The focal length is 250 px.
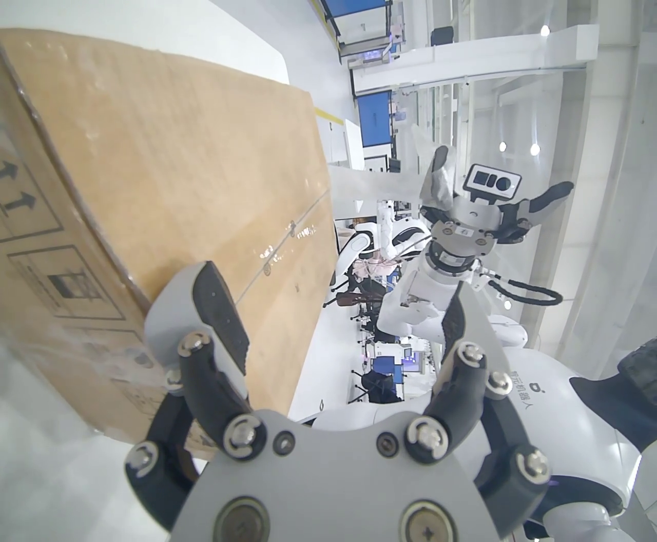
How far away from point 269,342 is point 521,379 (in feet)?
1.606

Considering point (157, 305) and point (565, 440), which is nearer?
point (157, 305)

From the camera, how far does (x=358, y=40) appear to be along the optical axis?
179.77 inches

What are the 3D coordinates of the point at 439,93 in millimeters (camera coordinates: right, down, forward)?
(2399, -4119, 5519)

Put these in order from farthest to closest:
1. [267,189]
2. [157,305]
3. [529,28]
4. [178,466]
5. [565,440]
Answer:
[529,28], [565,440], [267,189], [157,305], [178,466]

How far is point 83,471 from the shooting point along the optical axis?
0.603ft

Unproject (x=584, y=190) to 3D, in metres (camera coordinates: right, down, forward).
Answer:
(4.173, -1.351, 3.805)

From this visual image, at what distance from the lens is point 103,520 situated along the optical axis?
0.627 ft

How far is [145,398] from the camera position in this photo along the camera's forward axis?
0.418ft

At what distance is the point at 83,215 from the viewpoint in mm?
70

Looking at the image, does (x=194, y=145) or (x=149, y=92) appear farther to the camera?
(x=194, y=145)

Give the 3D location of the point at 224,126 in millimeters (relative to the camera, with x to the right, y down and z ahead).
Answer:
(-62, -81, 133)

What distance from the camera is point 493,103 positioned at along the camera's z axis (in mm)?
5180

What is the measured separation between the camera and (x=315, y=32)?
3.199 metres

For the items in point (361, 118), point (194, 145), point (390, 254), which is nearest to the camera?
point (194, 145)

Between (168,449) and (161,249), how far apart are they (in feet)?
0.225

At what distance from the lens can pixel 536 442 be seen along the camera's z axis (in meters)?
0.357

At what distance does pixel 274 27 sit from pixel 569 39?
4326mm

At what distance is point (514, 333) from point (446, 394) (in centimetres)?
66.7

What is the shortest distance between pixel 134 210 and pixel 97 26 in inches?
10.86

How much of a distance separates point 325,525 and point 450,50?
6.328 metres

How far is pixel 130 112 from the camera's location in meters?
0.082

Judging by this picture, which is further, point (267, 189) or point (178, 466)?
point (267, 189)
